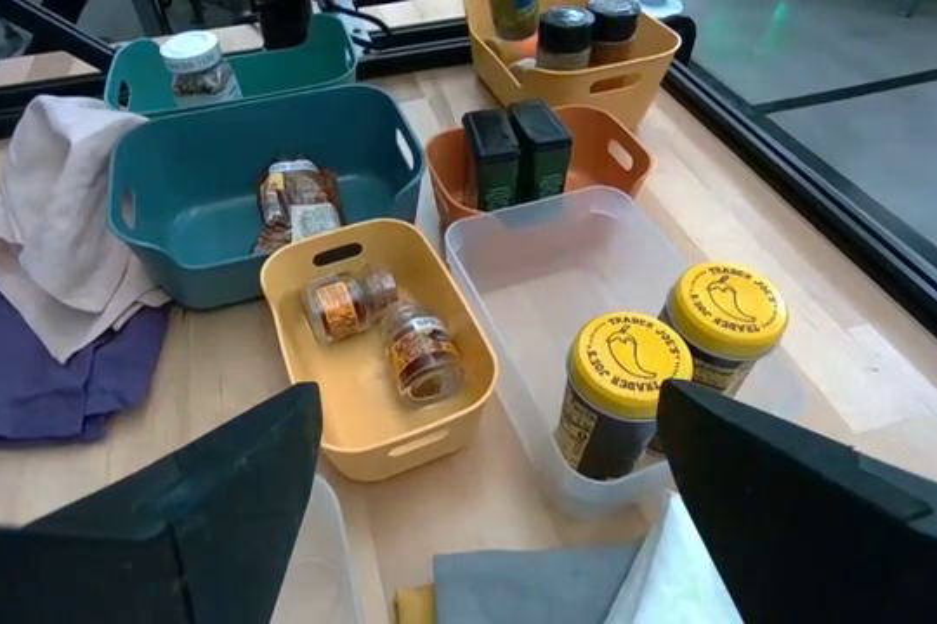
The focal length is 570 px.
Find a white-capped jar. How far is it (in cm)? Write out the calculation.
Position in the image: (203, 80)
Opposite edges: (173, 77), (224, 61)
Span in the image = √((224 - 173)² + (77 - 61)²) = 53 px
Actual span ≈ 4.2 cm
Distance from the camera = focal length · actual span / span in the image = 570 · 4.2 / 53 = 45.2 cm
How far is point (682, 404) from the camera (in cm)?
9.9
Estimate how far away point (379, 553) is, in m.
0.290
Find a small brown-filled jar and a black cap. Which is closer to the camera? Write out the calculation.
Small brown-filled jar: at (346, 297), depth ≈ 35.9 cm
Black cap: at (573, 37), depth ≈ 45.1 cm
Comparison: 35.9 < 45.1
Answer: small brown-filled jar
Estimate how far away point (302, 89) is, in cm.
44.5
